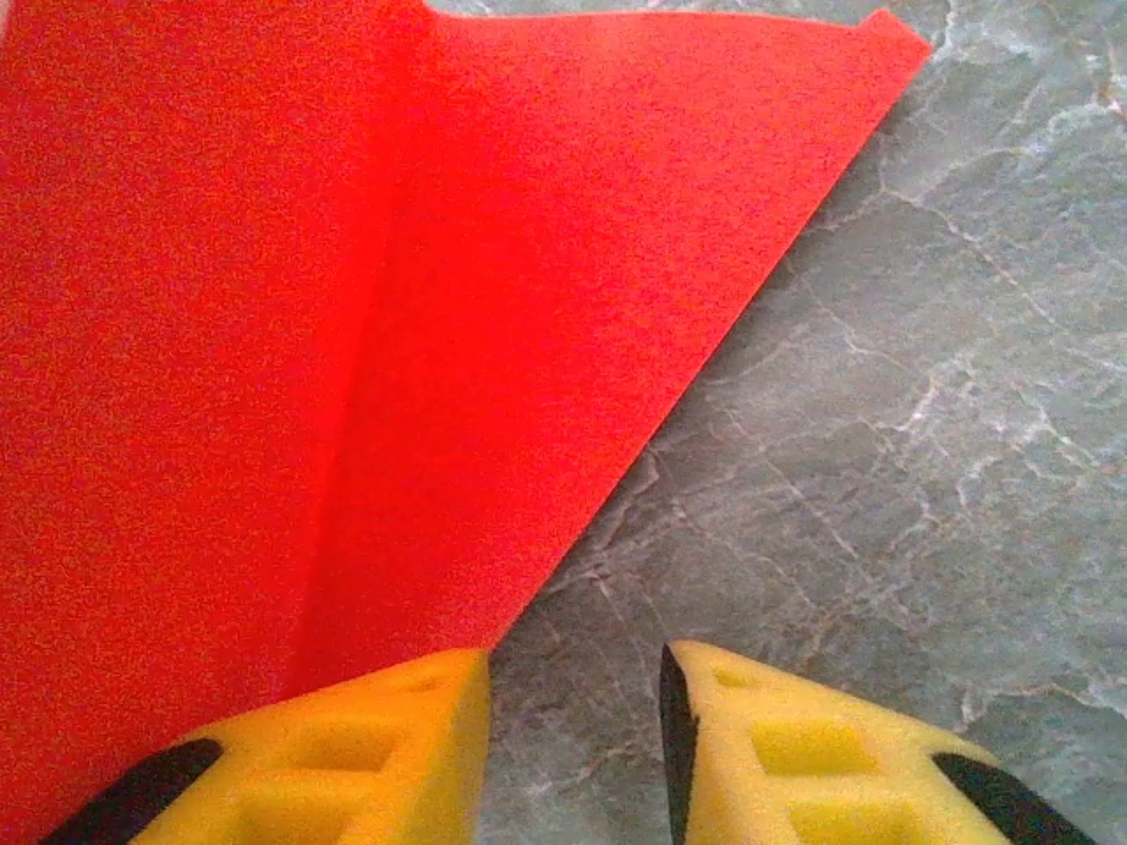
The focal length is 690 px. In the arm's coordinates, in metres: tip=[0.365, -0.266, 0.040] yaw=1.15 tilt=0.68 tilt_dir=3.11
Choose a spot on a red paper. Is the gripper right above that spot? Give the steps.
Red paper: at (370, 277)
Spot straight below the gripper: (611, 650)
Gap right in the picture ≈ -0.042 m
Gap up in the picture ≈ 0.069 m
Picture right, in the arm's axes = (cos(yaw), sin(yaw)) = (cos(1.15), sin(1.15)) = (0.408, 0.913)
Picture up, in the arm's axes = (-sin(yaw), cos(yaw)) = (-0.913, 0.408)
Move = gap right × picture right + gap up × picture up = -0.042 × (0.408, 0.913) + 0.069 × (-0.913, 0.408) = (-0.080, -0.010) m
Target = tip + move = (0.365, -0.266) + (-0.080, -0.010) = (0.285, -0.276) m
Length of the move = √((-0.080)² + (-0.010)²) = 0.081 m
Lined up (within 0.02 m)? 0.081 ≥ 0.02, so no
